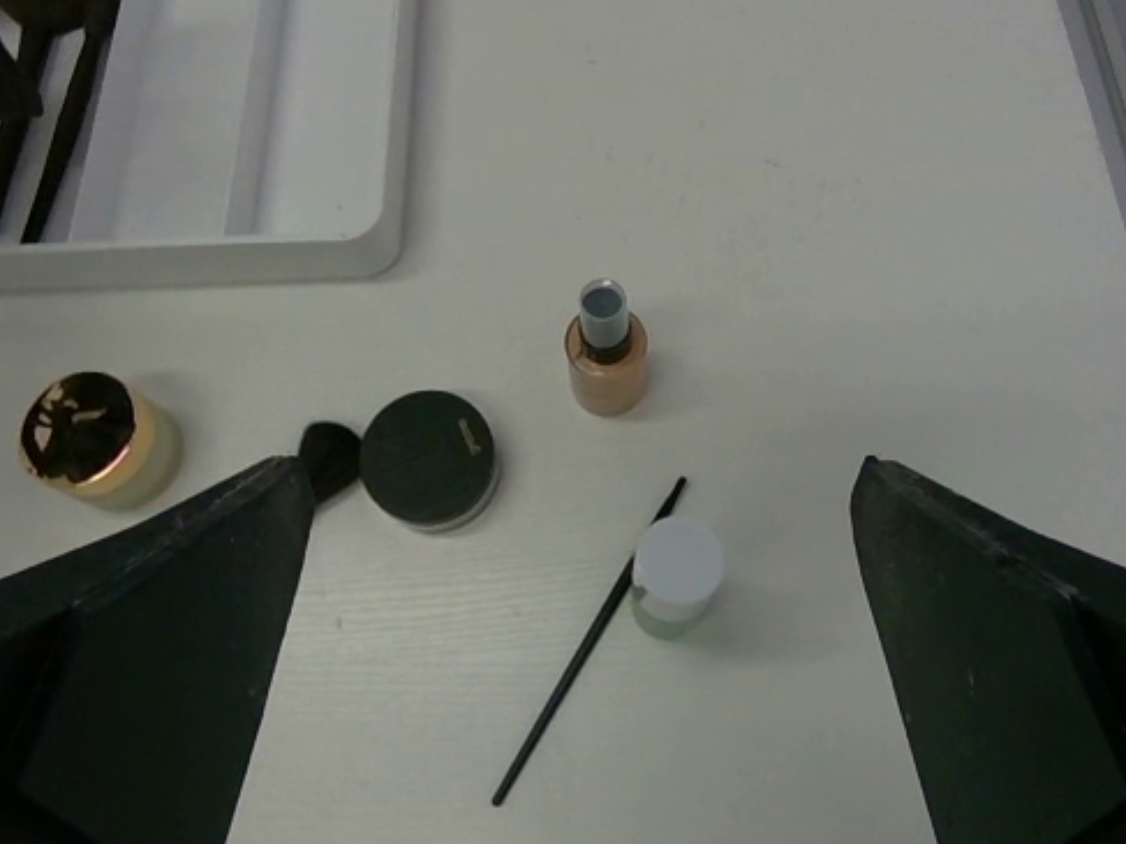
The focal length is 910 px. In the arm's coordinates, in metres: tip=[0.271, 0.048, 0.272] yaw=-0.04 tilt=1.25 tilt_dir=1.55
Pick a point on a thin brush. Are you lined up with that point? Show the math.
Thin brush: pixel (579, 653)
Spot straight below the gripper: (612, 636)
Error right in the image ≈ -0.015 m
Error up in the image ≈ -0.008 m
Image right, in the arm's axes = (cos(yaw), sin(yaw)) = (cos(-0.04), sin(-0.04)) = (0.999, -0.040)
Image up, in the arm's axes = (-sin(yaw), cos(yaw)) = (0.040, 0.999)
Move = error right × image right + error up × image up = -0.015 × (0.999, -0.040) + (-0.008) × (0.040, 0.999) = (-0.015, -0.007) m
Target = tip + move = (0.271, 0.048) + (-0.015, -0.007) = (0.256, 0.041) m
Distance to move = √((-0.015)² + (-0.007)²) = 0.017 m
Lined up (within 0.02 m)? 0.017 < 0.02, so yes
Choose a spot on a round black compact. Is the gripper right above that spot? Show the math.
Round black compact: pixel (431, 463)
Spot straight below the gripper: (612, 636)
Error right in the image ≈ -0.081 m
Error up in the image ≈ 0.074 m
Image right, in the arm's axes = (cos(yaw), sin(yaw)) = (cos(-0.04), sin(-0.04)) = (0.999, -0.040)
Image up, in the arm's axes = (-sin(yaw), cos(yaw)) = (0.040, 0.999)
Move = error right × image right + error up × image up = -0.081 × (0.999, -0.040) + 0.074 × (0.040, 0.999) = (-0.078, 0.077) m
Target = tip + move = (0.271, 0.048) + (-0.078, 0.077) = (0.193, 0.125) m
Distance to move = √((-0.078)² + 0.077²) = 0.110 m
Lined up (within 0.02 m)? 0.110 ≥ 0.02, so no
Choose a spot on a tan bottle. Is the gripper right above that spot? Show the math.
Tan bottle: pixel (606, 343)
Spot straight below the gripper: (612, 636)
Error right in the image ≈ 0.001 m
Error up in the image ≈ 0.110 m
Image right, in the arm's axes = (cos(yaw), sin(yaw)) = (cos(-0.04), sin(-0.04)) = (0.999, -0.040)
Image up, in the arm's axes = (-sin(yaw), cos(yaw)) = (0.040, 0.999)
Move = error right × image right + error up × image up = 0.001 × (0.999, -0.040) + 0.110 × (0.040, 0.999) = (0.005, 0.110) m
Target = tip + move = (0.271, 0.048) + (0.005, 0.110) = (0.276, 0.158) m
Distance to move = √(0.005² + 0.110²) = 0.110 m
Lined up (within 0.02 m)? 0.110 ≥ 0.02, so no
